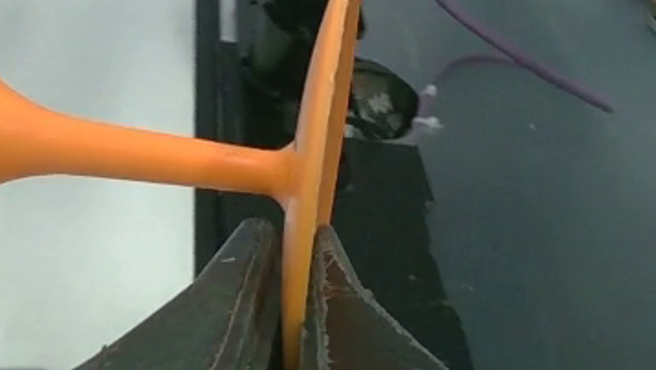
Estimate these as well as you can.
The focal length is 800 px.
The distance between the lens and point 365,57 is 616 millimeters.
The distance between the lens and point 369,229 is 483 millimeters.
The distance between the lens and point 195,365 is 82 millimeters.
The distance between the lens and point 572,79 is 675 millimeters.
